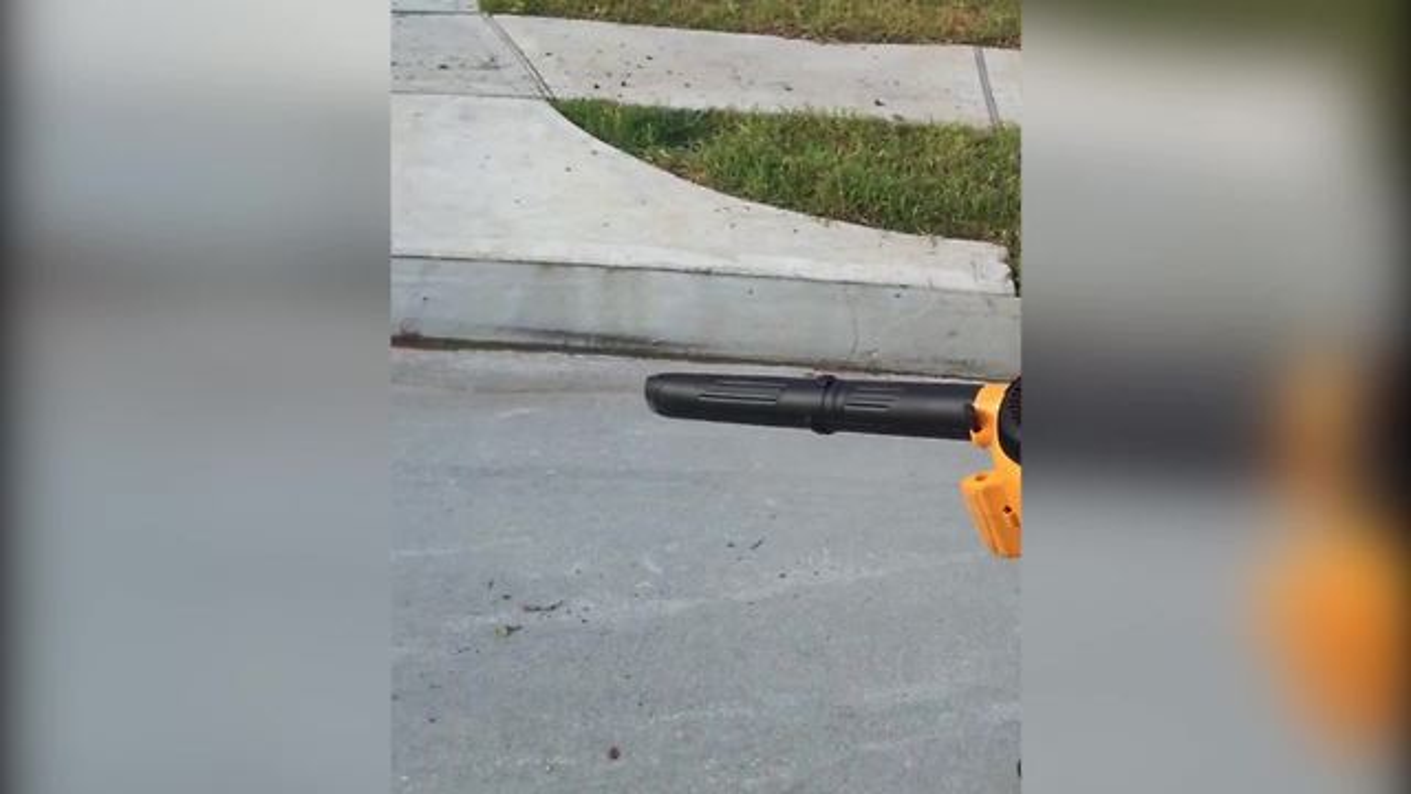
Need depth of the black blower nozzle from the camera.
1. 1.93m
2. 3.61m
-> 2.
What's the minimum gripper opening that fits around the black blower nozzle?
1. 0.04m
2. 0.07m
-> 2.
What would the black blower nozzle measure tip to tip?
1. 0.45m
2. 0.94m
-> 1.
